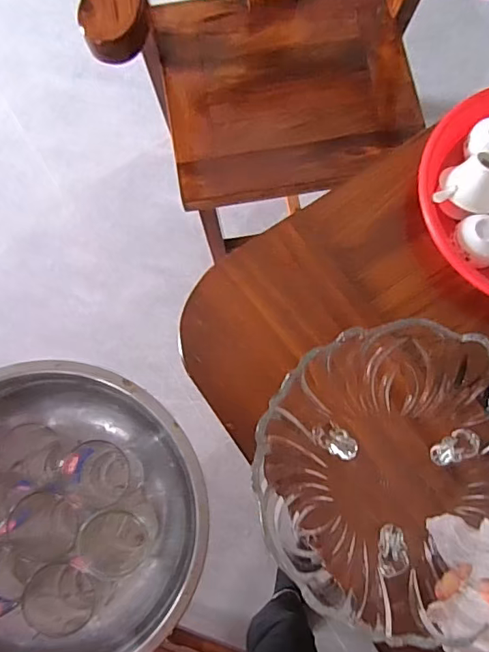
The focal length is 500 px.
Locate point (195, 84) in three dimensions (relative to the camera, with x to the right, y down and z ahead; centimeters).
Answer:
(-8.7, -44.2, 103.9)

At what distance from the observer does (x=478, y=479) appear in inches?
16.27

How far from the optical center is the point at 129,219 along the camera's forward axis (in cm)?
140.6

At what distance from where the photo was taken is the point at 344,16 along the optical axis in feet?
3.46

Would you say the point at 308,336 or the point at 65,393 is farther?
the point at 308,336

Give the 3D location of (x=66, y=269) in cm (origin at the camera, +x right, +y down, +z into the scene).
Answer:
(-45.5, -12.9, 136.8)

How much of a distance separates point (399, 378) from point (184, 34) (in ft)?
2.99

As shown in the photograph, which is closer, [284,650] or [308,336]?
[308,336]

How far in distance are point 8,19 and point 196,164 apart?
45.59 inches

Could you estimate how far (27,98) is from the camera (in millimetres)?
1599

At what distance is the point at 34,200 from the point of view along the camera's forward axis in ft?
4.77

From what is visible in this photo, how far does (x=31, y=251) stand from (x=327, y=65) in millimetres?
853

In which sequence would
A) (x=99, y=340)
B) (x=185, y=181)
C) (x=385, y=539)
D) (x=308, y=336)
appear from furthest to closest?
(x=99, y=340), (x=185, y=181), (x=308, y=336), (x=385, y=539)

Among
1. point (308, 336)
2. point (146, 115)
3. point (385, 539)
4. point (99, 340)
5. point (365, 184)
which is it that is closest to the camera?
point (385, 539)

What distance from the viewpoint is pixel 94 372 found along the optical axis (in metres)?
0.44

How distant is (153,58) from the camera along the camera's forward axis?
1069 millimetres

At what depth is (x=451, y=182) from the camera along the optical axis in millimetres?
522

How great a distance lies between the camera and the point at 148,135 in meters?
1.51

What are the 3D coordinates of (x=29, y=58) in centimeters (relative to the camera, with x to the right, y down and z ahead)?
(-62.4, -76.3, 166.1)

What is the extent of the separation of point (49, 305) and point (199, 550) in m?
1.08

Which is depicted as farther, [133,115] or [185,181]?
[133,115]

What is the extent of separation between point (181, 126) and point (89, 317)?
0.55 meters

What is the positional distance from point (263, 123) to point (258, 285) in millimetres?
587
